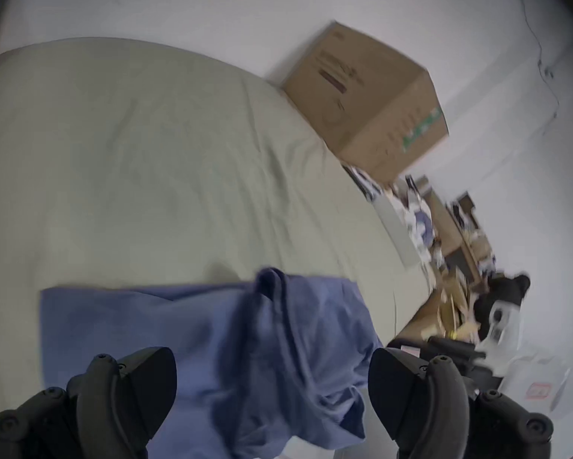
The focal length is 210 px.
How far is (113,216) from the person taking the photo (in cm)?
17.2

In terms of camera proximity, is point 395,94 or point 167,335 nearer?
point 167,335

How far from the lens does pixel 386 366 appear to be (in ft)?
0.246

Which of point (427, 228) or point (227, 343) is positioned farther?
point (427, 228)

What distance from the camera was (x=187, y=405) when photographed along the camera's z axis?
0.118 metres

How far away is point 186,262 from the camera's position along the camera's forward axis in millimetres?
201

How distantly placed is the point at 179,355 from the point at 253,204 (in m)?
0.229

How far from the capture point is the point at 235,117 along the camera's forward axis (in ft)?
1.483

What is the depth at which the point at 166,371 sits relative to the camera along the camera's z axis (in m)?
0.070

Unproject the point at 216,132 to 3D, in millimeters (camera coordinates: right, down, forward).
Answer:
(-130, -188, 368)

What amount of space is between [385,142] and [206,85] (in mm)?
696

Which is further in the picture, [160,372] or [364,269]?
[364,269]

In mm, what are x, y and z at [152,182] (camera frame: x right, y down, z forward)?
(-162, -62, 225)

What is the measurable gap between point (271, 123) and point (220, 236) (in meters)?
0.435

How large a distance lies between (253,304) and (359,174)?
30.09 inches

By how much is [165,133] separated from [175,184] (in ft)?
0.382

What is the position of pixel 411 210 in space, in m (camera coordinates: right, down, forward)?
(0.652, -0.115, 1.000)

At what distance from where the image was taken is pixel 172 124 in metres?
0.306

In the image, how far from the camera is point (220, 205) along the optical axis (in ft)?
0.897

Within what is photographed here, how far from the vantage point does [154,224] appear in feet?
0.655

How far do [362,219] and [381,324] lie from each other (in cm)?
30.3

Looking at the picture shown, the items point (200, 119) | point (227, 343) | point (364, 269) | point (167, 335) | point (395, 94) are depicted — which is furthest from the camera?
point (395, 94)

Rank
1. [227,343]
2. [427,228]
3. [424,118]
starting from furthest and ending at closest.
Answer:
1. [427,228]
2. [424,118]
3. [227,343]
